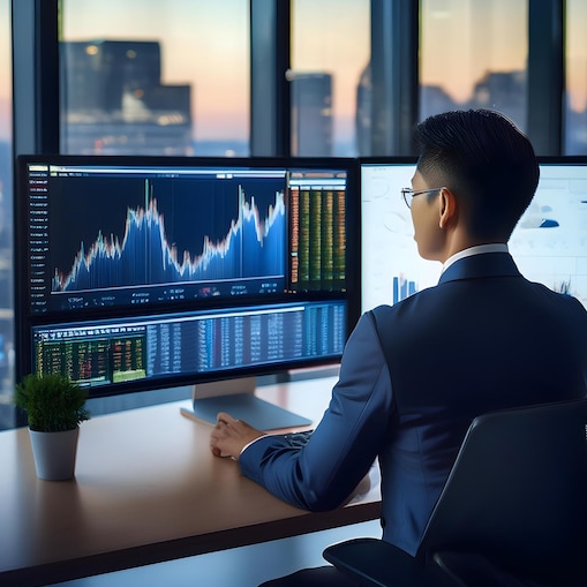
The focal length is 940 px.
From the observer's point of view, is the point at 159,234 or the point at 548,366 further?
the point at 159,234

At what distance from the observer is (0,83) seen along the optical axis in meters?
2.49

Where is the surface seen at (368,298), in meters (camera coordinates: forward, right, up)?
(2.32, 0.18, -0.01)

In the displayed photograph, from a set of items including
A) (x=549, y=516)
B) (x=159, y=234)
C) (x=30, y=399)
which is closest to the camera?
(x=549, y=516)

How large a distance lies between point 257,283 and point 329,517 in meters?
0.70

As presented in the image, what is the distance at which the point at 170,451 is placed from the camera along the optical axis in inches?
76.0

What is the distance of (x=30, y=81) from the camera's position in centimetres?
253

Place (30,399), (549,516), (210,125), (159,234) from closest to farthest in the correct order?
(549,516), (30,399), (159,234), (210,125)

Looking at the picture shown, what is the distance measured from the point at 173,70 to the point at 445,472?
1.88 meters

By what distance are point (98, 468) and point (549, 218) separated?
1.20m

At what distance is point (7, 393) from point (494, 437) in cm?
176

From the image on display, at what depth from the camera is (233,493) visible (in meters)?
1.69

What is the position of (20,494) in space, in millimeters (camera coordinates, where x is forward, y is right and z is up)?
(1672, -479, -352)

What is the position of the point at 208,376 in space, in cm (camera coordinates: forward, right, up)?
(209, -19, -18)

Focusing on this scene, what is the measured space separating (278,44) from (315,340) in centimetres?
124

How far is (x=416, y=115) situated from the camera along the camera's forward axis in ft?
11.0

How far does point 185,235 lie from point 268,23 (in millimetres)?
1288

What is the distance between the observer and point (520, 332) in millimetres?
1404

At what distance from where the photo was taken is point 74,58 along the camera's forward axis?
2.61 m

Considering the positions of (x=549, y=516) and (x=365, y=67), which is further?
(x=365, y=67)

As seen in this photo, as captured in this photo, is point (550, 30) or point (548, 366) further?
point (550, 30)

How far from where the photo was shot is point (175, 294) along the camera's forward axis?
2037 millimetres

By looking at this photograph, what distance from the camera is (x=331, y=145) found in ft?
10.7
